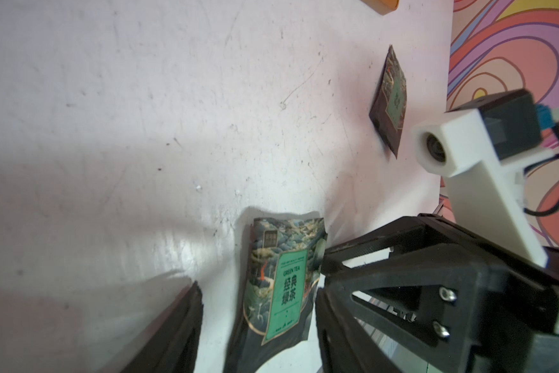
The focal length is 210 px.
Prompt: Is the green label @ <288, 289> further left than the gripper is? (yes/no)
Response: No

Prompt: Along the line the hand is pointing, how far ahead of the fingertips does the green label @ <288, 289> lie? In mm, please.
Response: Something like 26mm.

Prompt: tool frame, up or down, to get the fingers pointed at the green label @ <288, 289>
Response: You'd move down.

